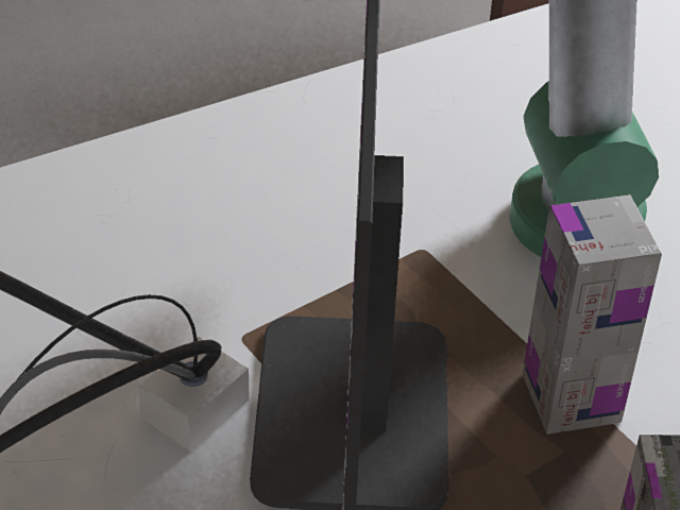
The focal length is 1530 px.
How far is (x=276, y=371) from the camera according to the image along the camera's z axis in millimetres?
1396

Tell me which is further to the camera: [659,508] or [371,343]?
[371,343]

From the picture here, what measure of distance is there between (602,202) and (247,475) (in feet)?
1.253

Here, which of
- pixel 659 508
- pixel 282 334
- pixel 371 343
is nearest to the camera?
pixel 659 508

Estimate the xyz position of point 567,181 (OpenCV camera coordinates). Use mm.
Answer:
(214, -69, 1444)

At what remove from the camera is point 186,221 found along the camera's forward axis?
5.096 feet

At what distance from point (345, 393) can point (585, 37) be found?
381mm

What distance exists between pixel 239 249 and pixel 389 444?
292mm

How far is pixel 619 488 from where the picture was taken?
4.344 ft

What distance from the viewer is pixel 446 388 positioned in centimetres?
139.0

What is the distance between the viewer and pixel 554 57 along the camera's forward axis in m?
1.399

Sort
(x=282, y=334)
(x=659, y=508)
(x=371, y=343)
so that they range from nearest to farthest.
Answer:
(x=659, y=508) < (x=371, y=343) < (x=282, y=334)

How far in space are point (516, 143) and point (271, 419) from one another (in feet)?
1.552

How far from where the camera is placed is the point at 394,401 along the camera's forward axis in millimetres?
1375

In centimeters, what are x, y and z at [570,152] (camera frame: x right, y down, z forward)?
(21.4, -9.6, 143.5)

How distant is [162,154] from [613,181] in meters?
0.482

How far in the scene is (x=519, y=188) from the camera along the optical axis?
1550mm

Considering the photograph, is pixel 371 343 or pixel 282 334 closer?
pixel 371 343

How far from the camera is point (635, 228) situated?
125.2 cm

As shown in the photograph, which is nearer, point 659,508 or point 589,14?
point 659,508

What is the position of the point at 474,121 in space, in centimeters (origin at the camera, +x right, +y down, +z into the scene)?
(14.7, -14.6, 168.2)

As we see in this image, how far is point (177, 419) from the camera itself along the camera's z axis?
1.319m

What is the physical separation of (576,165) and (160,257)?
0.415 meters
